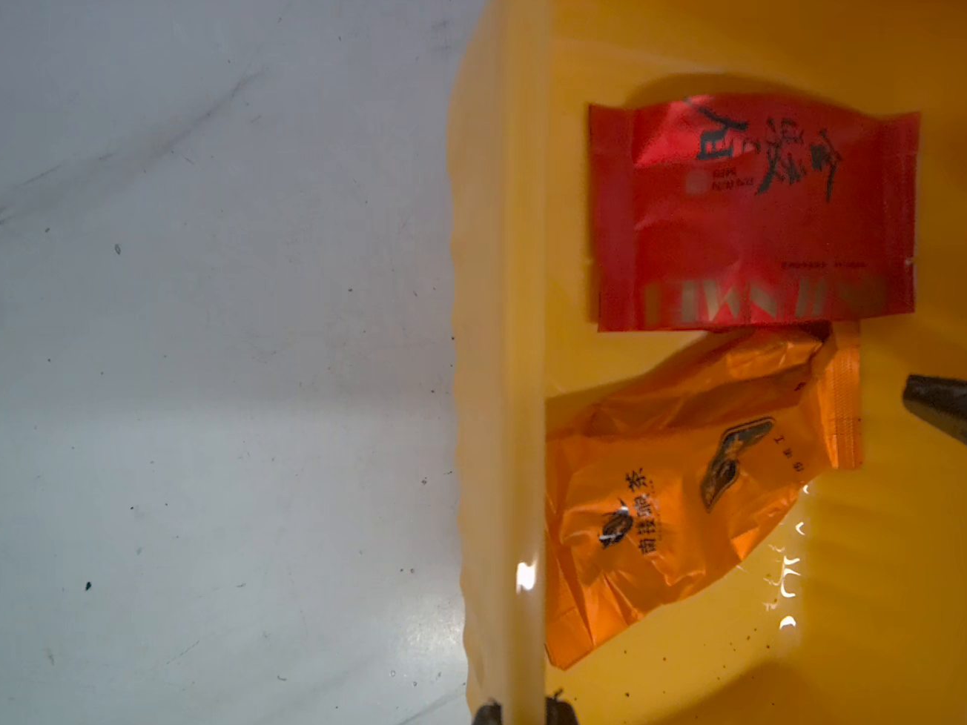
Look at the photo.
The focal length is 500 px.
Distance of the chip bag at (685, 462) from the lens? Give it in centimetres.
17.7 cm
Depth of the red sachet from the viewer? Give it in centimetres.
16.9 cm
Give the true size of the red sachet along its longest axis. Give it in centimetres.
11.4 cm
